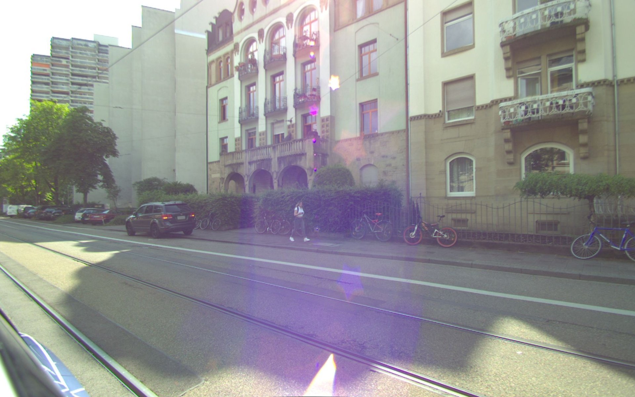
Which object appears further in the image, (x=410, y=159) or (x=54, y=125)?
(x=54, y=125)

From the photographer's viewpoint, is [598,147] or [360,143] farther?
[360,143]

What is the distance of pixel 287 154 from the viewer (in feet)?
68.2

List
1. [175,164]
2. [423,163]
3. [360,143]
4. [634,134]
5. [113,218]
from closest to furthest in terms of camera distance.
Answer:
[634,134]
[423,163]
[360,143]
[113,218]
[175,164]

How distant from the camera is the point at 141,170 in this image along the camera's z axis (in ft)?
148

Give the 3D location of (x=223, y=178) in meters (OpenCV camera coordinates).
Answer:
(-6.87, -1.43, 25.51)

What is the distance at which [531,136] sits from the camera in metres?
13.8

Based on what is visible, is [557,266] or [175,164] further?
[175,164]

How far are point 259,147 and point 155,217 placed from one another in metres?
11.1

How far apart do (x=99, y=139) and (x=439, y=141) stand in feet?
126

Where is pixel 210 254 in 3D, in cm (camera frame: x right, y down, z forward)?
(-325, 176, 1050)

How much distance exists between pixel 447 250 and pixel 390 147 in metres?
9.65

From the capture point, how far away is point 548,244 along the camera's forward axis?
875 cm

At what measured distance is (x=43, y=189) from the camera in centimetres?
5624

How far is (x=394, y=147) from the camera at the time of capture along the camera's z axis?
1822 cm

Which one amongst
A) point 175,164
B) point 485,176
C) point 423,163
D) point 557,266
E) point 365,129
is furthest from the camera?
point 175,164

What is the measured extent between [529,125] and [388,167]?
6989 mm

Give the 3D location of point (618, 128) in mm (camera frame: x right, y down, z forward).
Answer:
(11413, -2490, 12318)

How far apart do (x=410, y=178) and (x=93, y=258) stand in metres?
14.2

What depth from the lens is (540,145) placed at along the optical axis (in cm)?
1378

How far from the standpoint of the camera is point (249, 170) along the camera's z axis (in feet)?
76.8

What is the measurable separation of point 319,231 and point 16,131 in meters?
47.8

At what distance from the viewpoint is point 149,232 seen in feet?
52.0
